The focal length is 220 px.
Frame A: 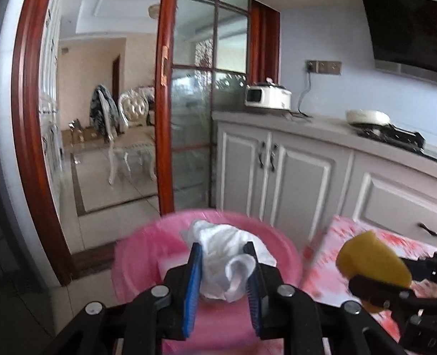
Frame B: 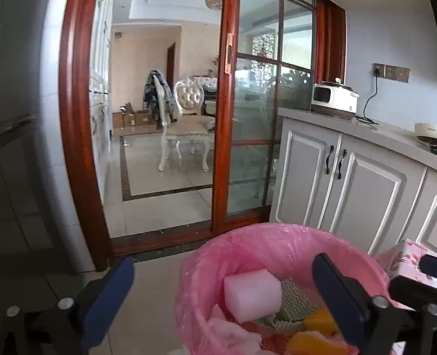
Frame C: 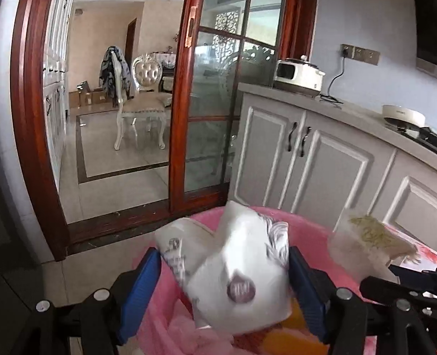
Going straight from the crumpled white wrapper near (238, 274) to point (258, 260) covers 1.2 centimetres.
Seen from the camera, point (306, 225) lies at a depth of 27.0 centimetres.
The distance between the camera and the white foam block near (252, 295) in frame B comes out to 25.7 centimetres.
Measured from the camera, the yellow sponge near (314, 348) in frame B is 16.2 centimetres away.
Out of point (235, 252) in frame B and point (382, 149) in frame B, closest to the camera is point (235, 252) in frame B.
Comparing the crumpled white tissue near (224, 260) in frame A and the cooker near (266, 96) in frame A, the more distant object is the cooker.
